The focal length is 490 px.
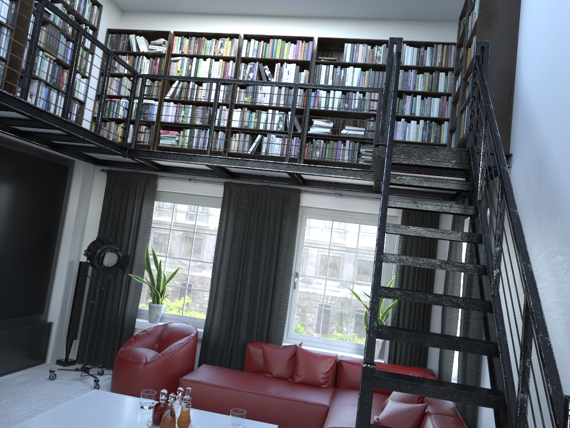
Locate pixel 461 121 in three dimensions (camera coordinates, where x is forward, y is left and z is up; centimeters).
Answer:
(415, -148, 61)

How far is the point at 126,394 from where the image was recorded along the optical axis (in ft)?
15.9

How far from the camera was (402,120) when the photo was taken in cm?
544

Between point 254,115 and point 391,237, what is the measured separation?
2.12 m

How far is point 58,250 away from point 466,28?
509cm

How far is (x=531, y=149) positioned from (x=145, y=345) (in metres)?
4.30

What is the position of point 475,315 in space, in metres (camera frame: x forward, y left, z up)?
(3.75, -1.45, -0.92)

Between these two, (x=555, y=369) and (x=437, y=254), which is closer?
(x=555, y=369)

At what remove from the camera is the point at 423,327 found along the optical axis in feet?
17.3

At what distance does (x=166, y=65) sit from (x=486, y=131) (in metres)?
4.26

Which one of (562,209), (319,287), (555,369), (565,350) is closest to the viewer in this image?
(555,369)

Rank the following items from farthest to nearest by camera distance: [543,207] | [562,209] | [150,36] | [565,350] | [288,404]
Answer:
[150,36] > [288,404] > [543,207] > [562,209] > [565,350]

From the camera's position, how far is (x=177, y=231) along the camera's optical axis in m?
6.18

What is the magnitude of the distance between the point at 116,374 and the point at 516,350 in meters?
3.82

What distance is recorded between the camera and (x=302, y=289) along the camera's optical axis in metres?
5.80

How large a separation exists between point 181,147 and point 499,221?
13.7ft

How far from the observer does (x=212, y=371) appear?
4.96 metres

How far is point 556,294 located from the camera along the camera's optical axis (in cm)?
235

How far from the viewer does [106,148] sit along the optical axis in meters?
4.86

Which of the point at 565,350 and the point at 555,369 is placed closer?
the point at 555,369

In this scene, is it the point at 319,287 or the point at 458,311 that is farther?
the point at 319,287

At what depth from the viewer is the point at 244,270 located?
5.73m

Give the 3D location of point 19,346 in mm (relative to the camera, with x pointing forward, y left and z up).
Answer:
(5348, 2876, -1654)
